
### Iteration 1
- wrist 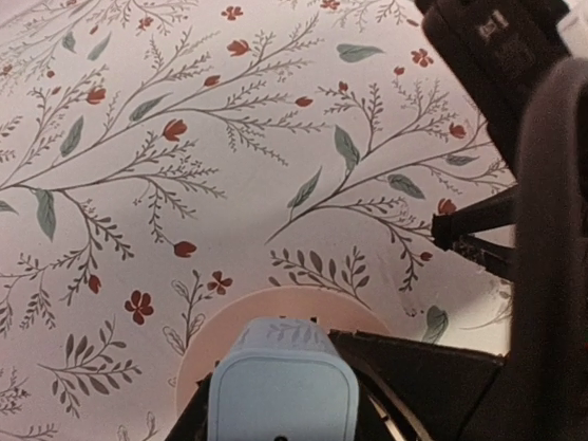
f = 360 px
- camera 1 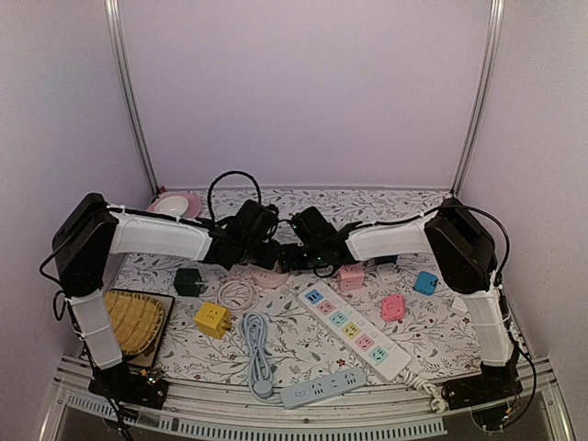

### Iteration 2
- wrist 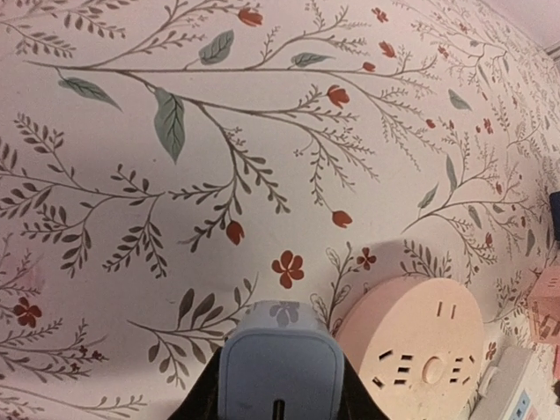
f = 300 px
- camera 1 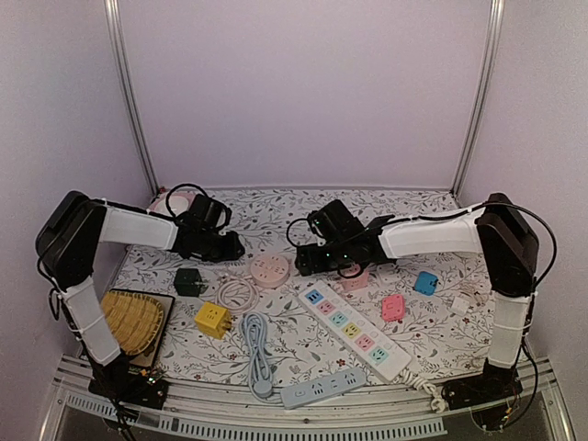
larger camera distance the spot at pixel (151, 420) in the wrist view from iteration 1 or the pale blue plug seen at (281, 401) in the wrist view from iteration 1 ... spot at pixel (151, 420) in the wrist view from iteration 1
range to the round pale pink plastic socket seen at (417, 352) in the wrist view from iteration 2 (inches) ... 5.0
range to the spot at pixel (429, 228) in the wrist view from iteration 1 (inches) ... 7.3
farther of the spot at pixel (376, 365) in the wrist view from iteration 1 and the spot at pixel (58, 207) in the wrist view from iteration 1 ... spot at pixel (58, 207) in the wrist view from iteration 1
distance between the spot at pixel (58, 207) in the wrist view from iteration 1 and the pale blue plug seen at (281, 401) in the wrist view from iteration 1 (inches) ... 7.8
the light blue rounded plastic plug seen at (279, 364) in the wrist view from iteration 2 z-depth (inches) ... 2.3
